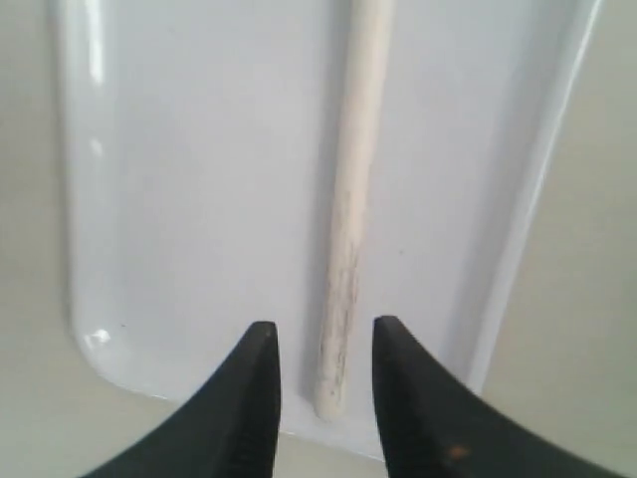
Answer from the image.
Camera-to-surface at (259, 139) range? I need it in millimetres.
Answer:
214
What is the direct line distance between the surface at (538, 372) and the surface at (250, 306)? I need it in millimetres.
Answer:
137
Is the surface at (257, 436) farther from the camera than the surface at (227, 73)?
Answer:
no
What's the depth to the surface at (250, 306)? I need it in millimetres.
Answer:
239
